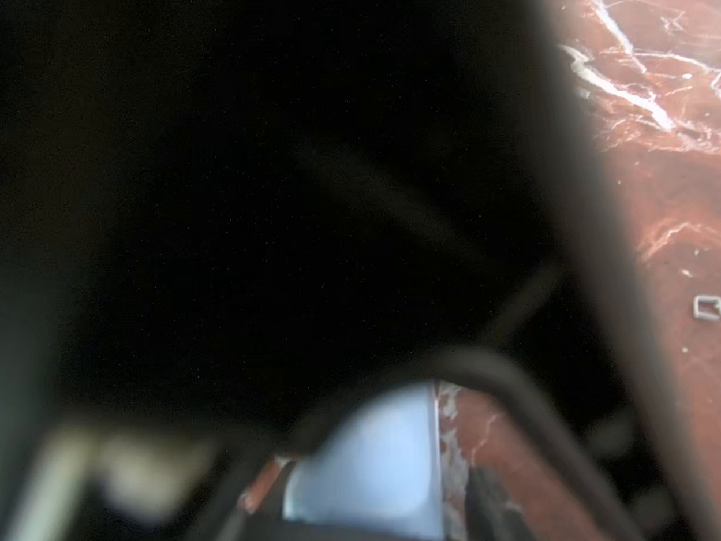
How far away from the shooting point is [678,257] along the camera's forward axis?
0.13m

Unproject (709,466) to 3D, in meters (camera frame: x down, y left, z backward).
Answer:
(0.046, -0.089, -0.096)

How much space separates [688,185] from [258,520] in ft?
0.64

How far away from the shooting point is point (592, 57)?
23.9cm

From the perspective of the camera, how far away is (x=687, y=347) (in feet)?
0.38

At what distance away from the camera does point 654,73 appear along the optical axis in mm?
214

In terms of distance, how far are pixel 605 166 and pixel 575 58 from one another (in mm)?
116

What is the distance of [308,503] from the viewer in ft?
0.28

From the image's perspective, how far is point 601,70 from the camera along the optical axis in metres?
0.23

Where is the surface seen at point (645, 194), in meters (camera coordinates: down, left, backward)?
(-0.030, -0.120, -0.156)

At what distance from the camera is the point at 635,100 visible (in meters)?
0.20

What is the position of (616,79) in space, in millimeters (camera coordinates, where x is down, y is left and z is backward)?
(-105, -150, -217)

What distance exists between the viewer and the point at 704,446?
98mm

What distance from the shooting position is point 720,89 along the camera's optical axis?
193 millimetres

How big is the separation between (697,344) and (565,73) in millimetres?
178

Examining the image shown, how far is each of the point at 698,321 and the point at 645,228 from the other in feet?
0.13
